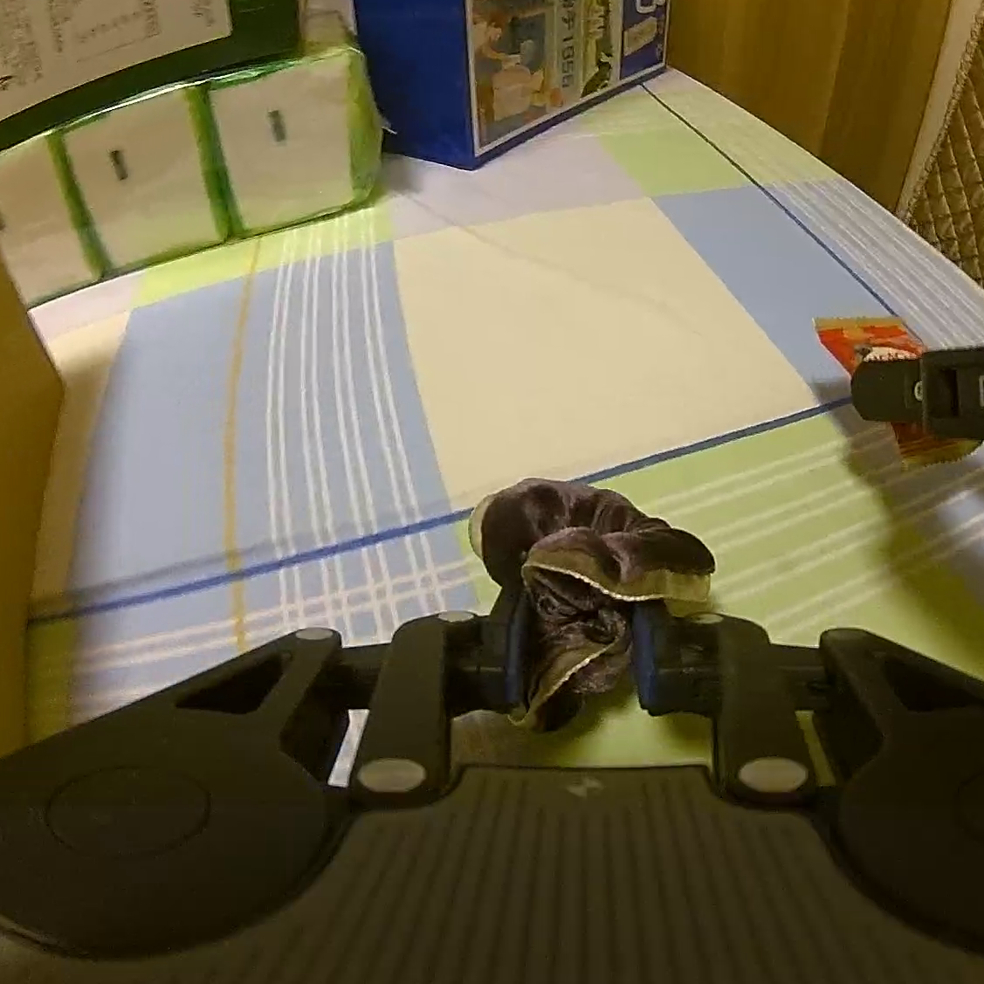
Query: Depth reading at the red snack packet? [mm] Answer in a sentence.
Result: The distance between the lens and the red snack packet is 215 mm.
